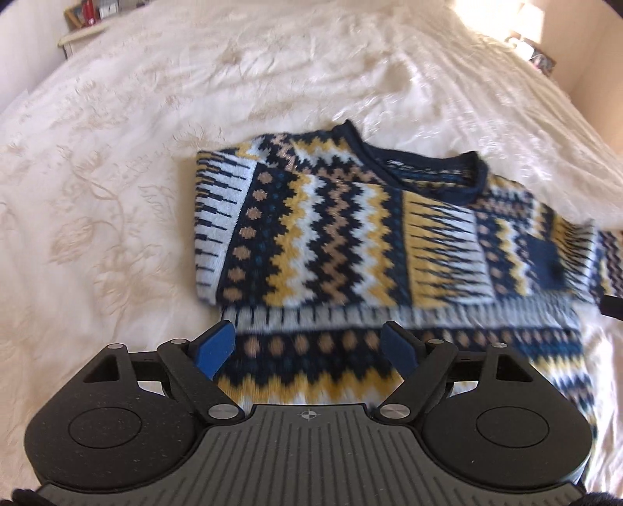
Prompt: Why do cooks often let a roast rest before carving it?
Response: Resting helps the meat hold on to its juices, so less runs out when it is cut.

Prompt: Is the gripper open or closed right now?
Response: The gripper is open, with a wide gap between its two fingers.

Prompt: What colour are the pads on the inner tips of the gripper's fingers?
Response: The pads on the fingertips are blue.

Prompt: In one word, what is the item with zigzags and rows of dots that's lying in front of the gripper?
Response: Sweater

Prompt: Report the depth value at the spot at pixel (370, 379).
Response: 180 mm

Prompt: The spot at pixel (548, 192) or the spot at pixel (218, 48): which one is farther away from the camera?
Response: the spot at pixel (218, 48)

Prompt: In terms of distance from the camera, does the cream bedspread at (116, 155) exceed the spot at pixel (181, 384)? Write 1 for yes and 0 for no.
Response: 1

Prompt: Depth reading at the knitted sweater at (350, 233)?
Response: 239 mm

